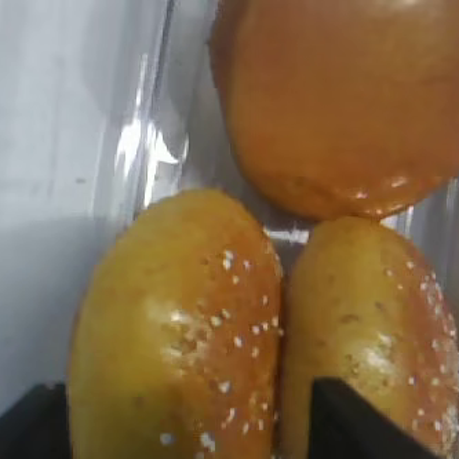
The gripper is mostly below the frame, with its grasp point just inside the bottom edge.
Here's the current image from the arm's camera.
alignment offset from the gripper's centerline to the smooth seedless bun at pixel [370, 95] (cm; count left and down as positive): [-5.2, -5.4]
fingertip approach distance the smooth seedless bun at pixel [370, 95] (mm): 95
